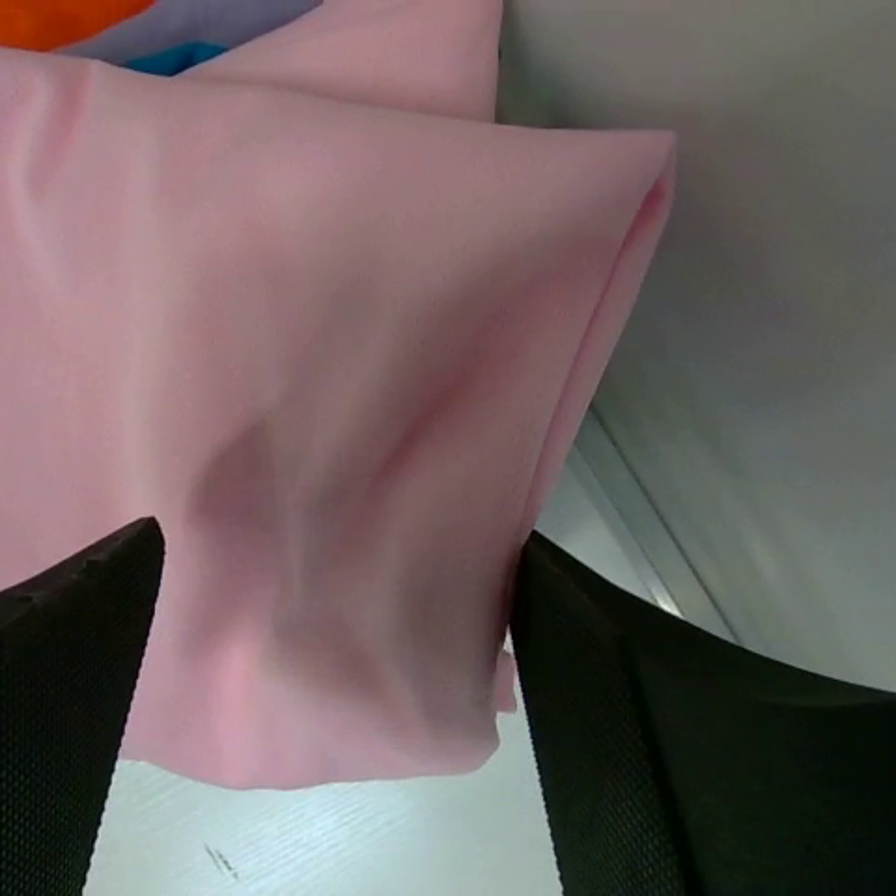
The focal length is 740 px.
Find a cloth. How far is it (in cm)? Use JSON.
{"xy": [66, 299], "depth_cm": 17.0}
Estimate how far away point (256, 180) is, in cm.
14.5
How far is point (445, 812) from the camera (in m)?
0.330
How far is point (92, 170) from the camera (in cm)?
16.0
